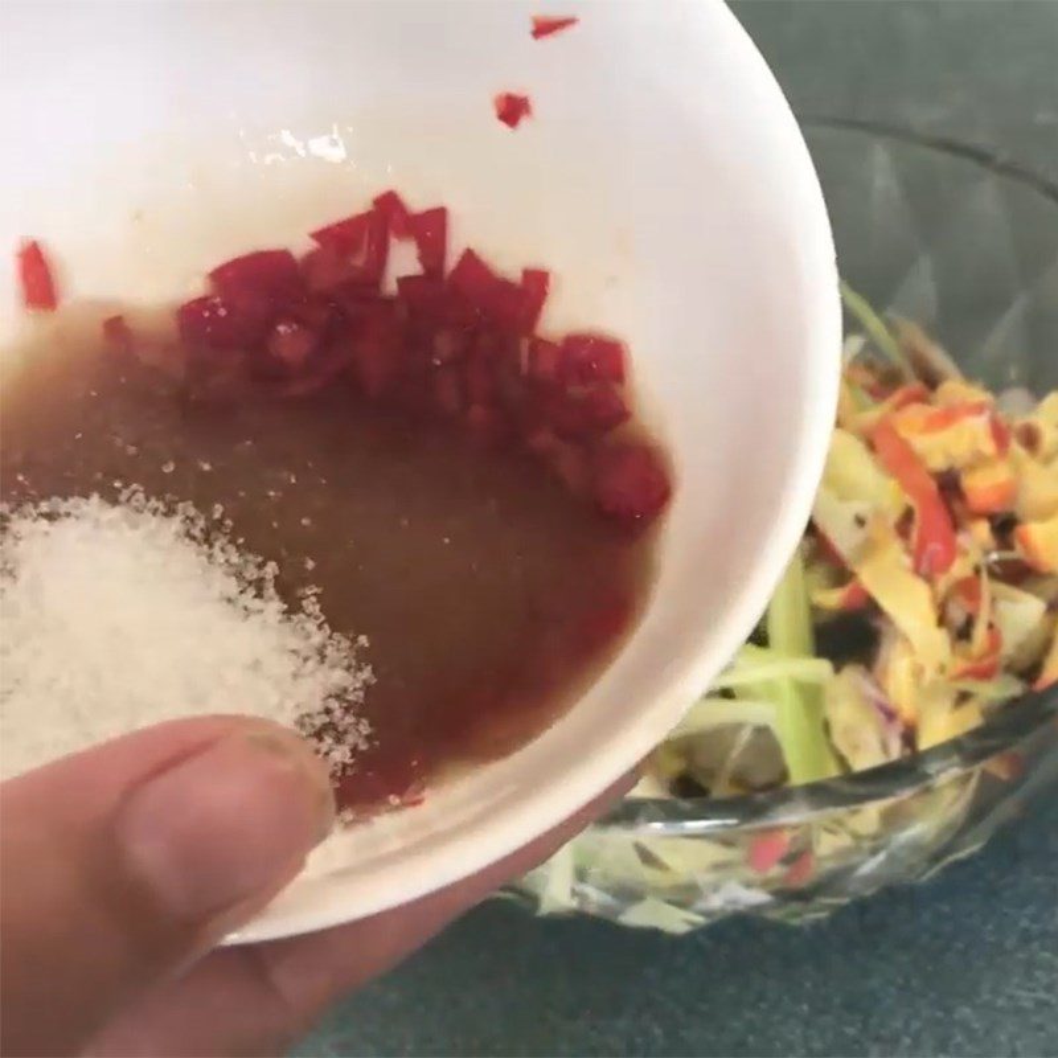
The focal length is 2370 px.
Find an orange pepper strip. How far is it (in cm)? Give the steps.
Position in the image: (921, 500)
Edges: (885, 419), (947, 570)
Apparent size = √((947 − 885)² + (570 − 419)²) = 163 px
Physical size ≈ 2.9 cm
Distance from the camera = focal length × physical size ÷ apparent size = 2370 × 2.9 ÷ 163 = 42.2 cm
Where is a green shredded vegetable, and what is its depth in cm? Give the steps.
Position in the image: (795, 691)
Edges: (795, 553), (808, 780)
Apparent size = √((808 − 795)² + (780 − 553)²) = 227 px
Physical size ≈ 4.0 cm
Distance from the camera = focal length × physical size ÷ apparent size = 2370 × 4.0 ÷ 227 = 41.8 cm
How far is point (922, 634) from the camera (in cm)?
41.3
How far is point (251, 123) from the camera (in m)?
0.386
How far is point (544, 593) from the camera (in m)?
0.357
